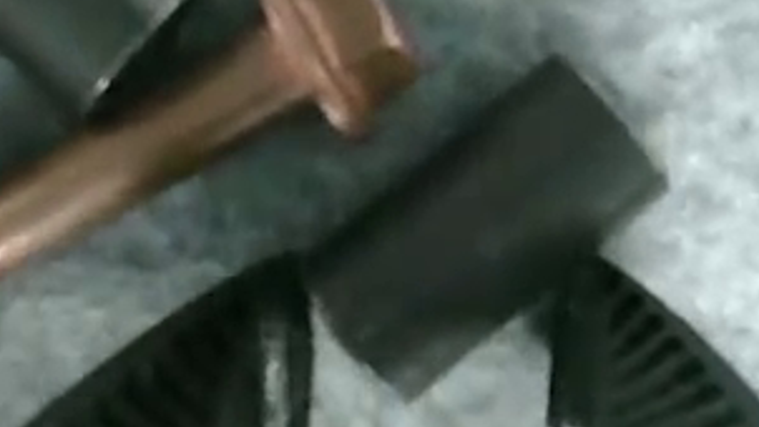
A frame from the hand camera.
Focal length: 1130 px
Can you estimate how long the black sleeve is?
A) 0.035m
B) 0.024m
A)
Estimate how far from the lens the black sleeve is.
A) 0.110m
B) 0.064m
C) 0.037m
A)
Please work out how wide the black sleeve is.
0.019m
